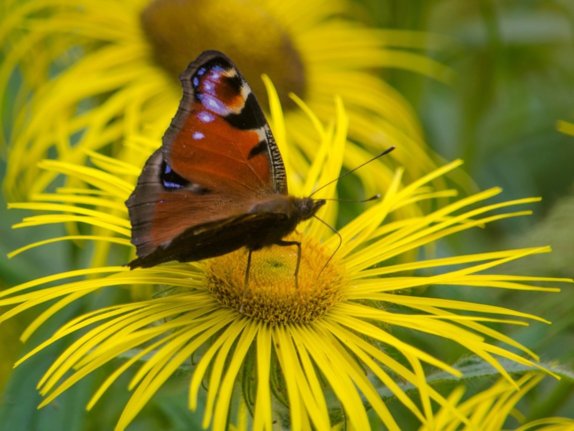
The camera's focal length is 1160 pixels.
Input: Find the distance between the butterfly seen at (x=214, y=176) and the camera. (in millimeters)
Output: ~210 mm.
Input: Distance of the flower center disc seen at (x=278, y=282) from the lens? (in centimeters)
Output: ~21 cm.
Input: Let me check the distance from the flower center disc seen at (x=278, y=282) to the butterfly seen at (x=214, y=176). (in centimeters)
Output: ~2 cm.
